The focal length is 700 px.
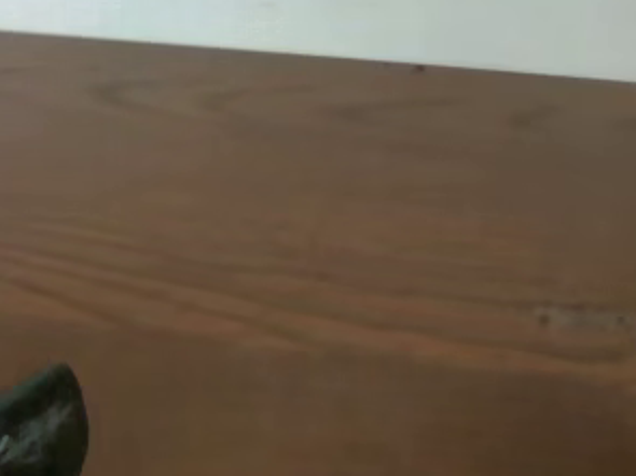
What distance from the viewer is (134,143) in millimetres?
511

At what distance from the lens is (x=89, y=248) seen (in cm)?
41.3

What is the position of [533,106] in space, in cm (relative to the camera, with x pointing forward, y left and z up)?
(53.2, -17.1, 10.4)

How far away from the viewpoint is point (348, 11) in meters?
0.599

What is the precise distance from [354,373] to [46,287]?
173 mm

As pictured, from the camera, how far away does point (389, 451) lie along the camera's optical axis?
0.954 feet

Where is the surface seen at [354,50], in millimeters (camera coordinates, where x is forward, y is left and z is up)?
(617, -34, 168)

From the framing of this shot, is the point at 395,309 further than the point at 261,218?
No

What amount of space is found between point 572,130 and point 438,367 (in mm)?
261

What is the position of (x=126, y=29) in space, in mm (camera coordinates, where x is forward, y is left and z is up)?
(666, 175, 194)

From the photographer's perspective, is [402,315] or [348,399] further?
[402,315]

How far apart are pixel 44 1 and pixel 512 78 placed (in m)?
0.436

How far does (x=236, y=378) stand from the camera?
0.330m

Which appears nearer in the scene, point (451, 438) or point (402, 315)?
point (451, 438)

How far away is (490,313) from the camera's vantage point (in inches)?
13.81

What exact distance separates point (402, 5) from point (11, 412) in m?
0.550

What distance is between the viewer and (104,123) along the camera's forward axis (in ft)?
1.764

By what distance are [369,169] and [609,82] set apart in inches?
9.83

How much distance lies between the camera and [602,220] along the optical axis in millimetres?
408

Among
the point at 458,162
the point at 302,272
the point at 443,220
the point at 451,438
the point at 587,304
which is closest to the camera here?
the point at 451,438

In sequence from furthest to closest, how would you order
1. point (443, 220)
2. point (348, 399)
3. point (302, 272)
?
point (443, 220) > point (302, 272) > point (348, 399)

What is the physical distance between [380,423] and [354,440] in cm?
1.4

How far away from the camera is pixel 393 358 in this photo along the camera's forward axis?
1.088 feet
